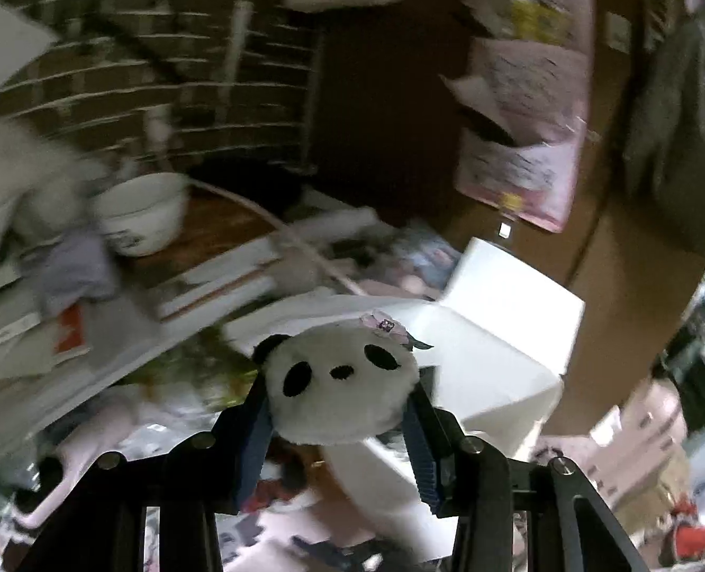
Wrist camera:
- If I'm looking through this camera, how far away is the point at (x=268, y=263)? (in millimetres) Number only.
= 371
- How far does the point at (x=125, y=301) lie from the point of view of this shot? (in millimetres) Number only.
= 298
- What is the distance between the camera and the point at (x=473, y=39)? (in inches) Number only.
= 15.0
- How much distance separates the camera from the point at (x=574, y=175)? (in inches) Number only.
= 14.6
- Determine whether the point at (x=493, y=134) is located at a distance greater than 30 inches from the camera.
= No.
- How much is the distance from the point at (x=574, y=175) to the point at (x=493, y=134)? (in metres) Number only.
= 0.137
